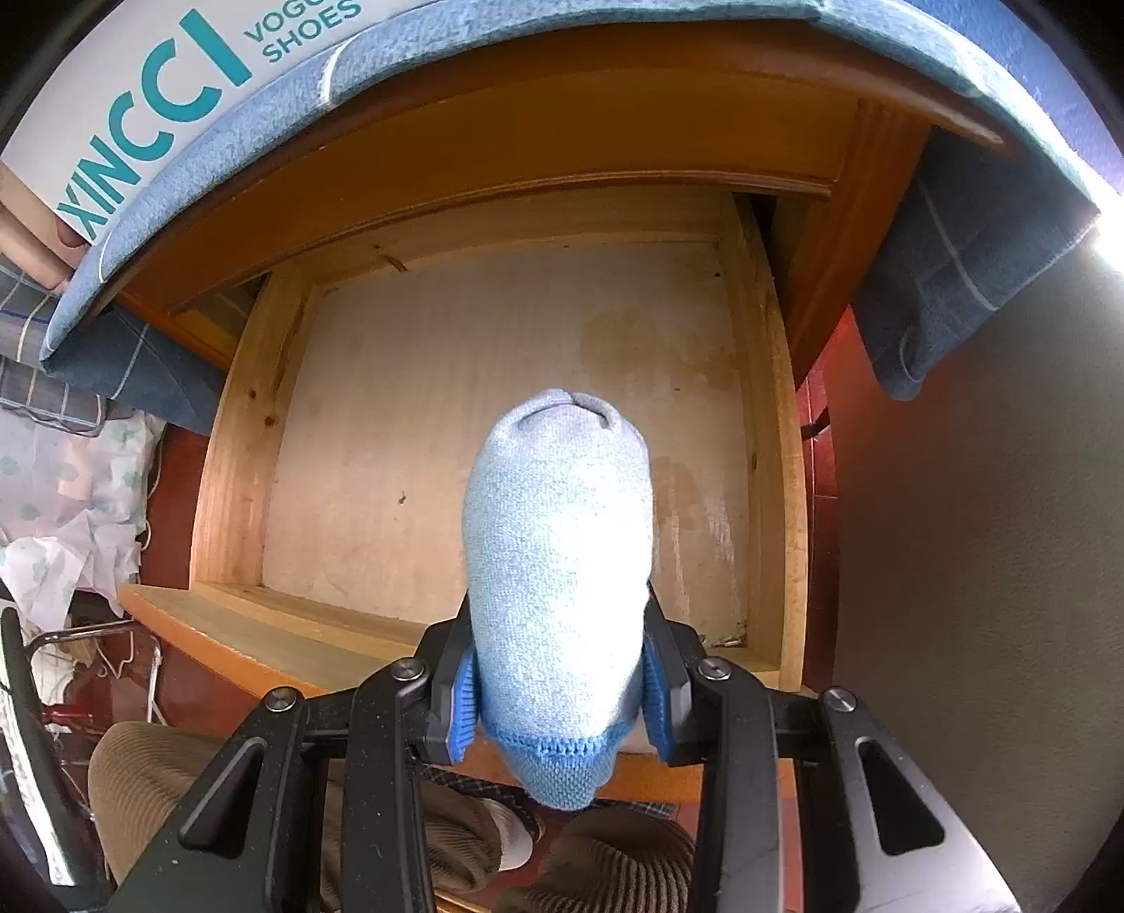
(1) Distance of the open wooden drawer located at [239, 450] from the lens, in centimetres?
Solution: The z-distance from the camera to the open wooden drawer located at [239, 450] is 25.7 cm.
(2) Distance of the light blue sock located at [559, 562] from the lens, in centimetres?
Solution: The z-distance from the camera to the light blue sock located at [559, 562] is 8.3 cm.
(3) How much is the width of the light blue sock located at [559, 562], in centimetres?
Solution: The width across the light blue sock located at [559, 562] works out to 3.9 cm.
